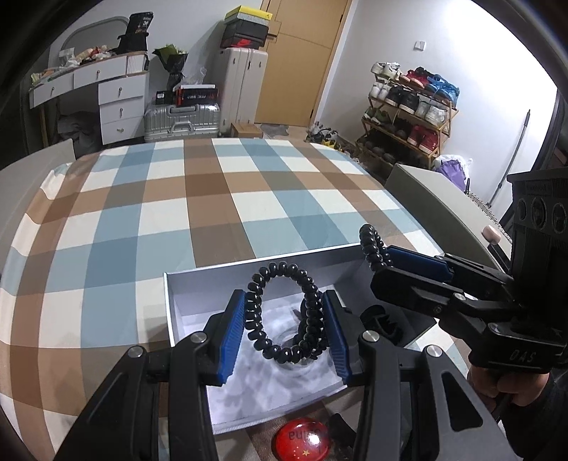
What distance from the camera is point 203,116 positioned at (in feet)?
3.527

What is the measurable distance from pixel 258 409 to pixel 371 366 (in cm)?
11.2

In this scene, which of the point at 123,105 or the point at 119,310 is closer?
the point at 119,310

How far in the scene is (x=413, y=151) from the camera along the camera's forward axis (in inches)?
49.74

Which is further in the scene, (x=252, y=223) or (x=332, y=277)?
(x=252, y=223)

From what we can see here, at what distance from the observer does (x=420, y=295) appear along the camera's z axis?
0.089m

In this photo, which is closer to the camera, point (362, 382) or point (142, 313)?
point (362, 382)

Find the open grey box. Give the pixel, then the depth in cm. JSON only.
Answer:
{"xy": [212, 279], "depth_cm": 13.9}

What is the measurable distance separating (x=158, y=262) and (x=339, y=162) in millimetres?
442

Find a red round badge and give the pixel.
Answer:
[302, 440]

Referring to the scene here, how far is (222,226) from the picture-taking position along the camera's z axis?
0.249 metres

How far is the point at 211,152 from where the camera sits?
380 millimetres

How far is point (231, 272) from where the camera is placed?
0.140 metres

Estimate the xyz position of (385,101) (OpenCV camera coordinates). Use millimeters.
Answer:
(705, -984, 1177)

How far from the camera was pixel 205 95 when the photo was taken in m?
1.006

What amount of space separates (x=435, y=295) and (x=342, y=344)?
57 mm

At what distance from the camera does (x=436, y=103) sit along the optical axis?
3.023 feet

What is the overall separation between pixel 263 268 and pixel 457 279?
0.145 meters

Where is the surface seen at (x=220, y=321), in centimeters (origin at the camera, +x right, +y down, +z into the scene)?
(-2.7, 3.4, 8.7)
